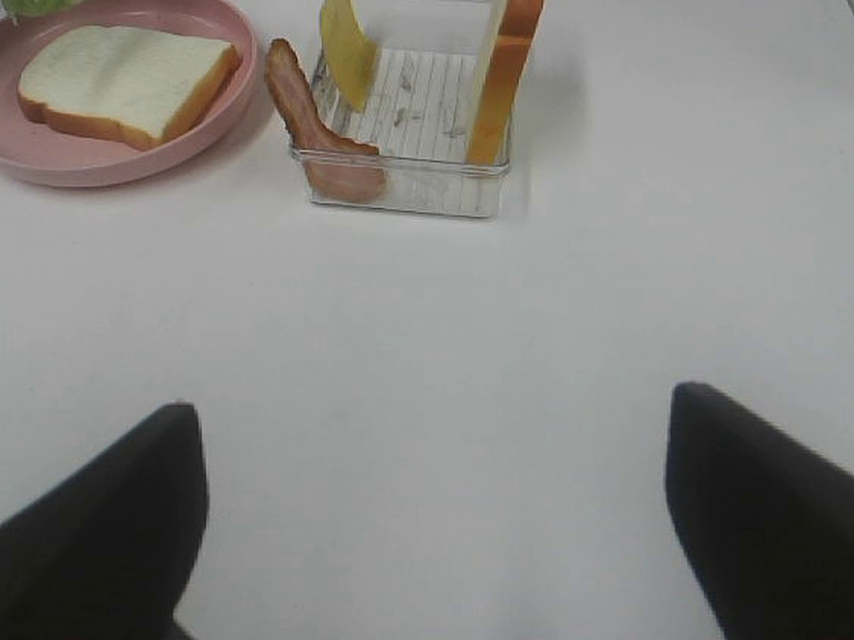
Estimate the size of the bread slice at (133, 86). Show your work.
Physical size: about 12.7 cm
Endpoints: (23, 70), (212, 99)
Apparent size = sqrt((212 - 23)^2 + (99 - 70)^2) = 191 px
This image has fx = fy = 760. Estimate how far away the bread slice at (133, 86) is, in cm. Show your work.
Depth = focal length * physical size / apparent size = 760 * 12.7 / 191 = 50.5 cm
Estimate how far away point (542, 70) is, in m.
0.574
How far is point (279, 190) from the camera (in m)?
0.492
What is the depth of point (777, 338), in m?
0.422
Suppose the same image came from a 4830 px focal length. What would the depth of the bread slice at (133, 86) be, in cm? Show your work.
Depth = focal length * physical size / apparent size = 4830 * 12.7 / 191 = 321.2 cm
